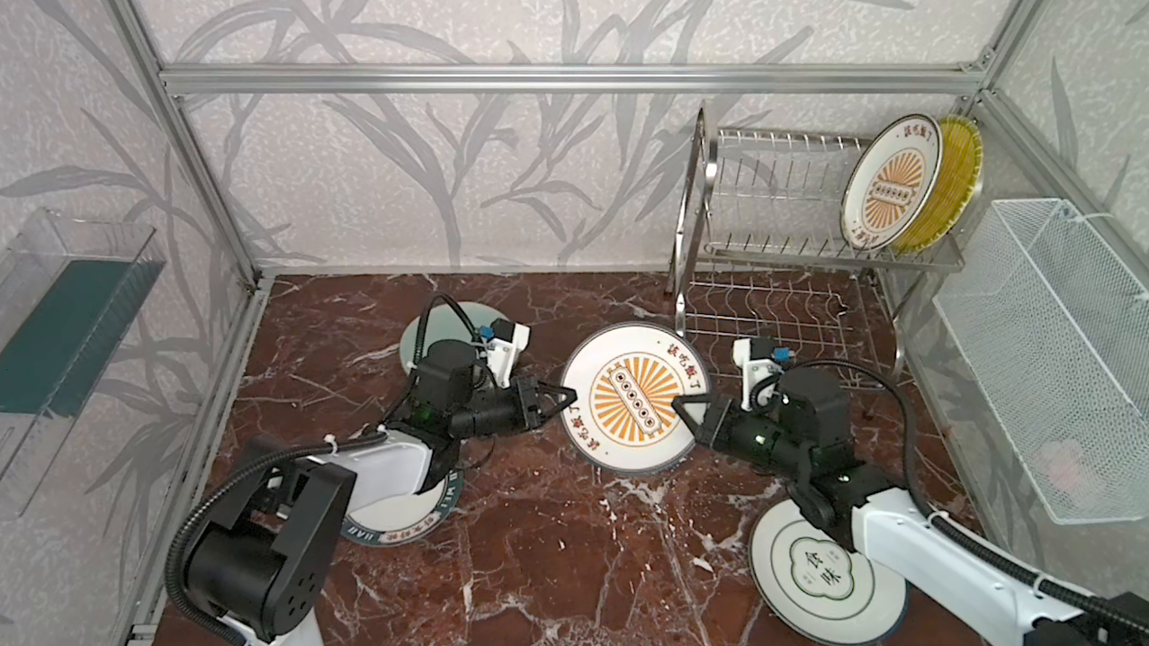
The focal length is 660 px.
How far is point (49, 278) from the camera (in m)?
0.774
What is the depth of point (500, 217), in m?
1.197
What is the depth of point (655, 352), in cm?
87.5
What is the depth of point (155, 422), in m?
0.998
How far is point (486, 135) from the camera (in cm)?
106.9
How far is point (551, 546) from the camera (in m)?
0.911
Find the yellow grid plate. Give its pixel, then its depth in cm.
(963, 153), 80.7 cm
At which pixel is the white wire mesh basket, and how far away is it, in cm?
(1134, 430), 61.2 cm
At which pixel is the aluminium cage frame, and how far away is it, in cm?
(174, 80), 96.1 cm
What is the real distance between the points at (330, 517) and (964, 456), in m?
1.000
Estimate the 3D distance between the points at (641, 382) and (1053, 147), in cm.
62.5
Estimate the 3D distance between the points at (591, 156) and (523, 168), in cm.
11.7
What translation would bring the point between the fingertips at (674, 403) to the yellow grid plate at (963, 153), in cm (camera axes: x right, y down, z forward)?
34.2, -31.0, -4.7
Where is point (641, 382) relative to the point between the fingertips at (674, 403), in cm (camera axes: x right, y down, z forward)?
-4.1, -2.5, 1.5
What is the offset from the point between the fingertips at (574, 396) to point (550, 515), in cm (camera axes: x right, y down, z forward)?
-3.1, 17.5, 5.4
